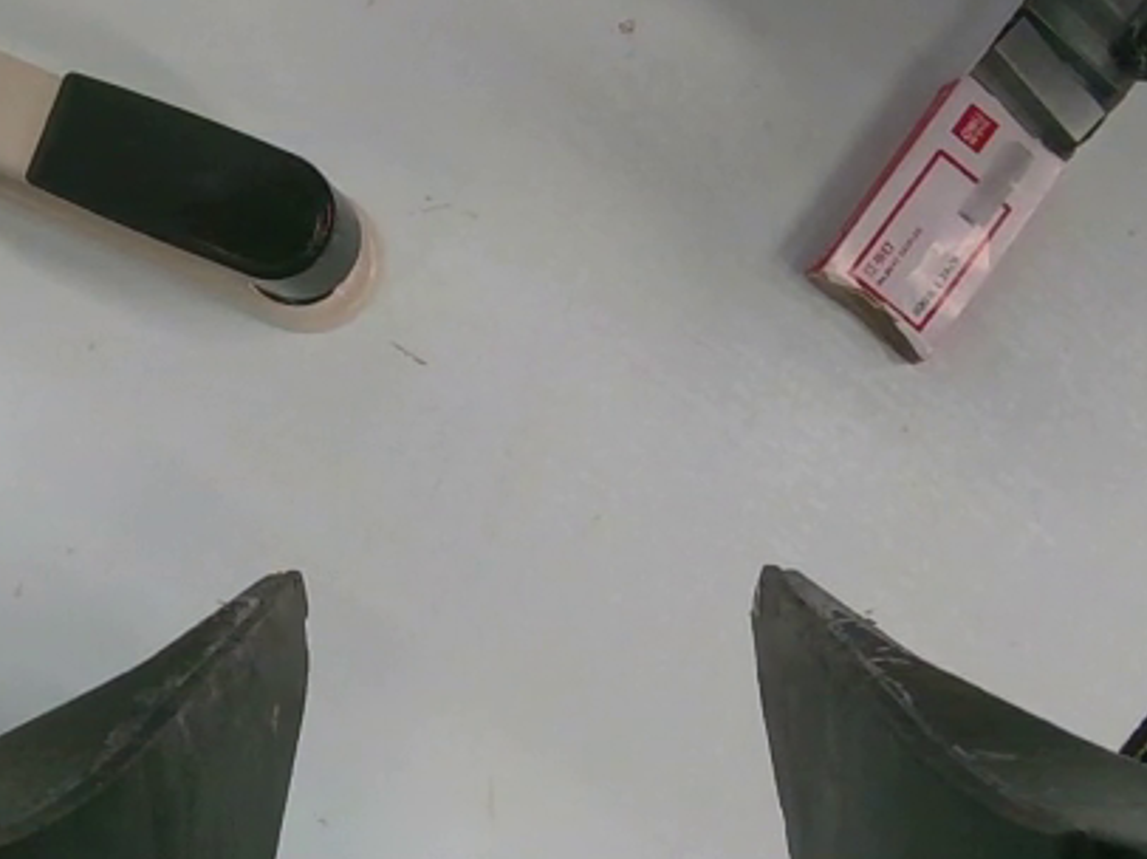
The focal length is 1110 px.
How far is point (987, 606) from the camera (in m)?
0.309
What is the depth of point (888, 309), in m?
0.291
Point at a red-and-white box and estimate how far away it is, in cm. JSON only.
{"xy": [967, 179], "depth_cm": 29.1}
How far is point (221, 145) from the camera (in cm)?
23.5
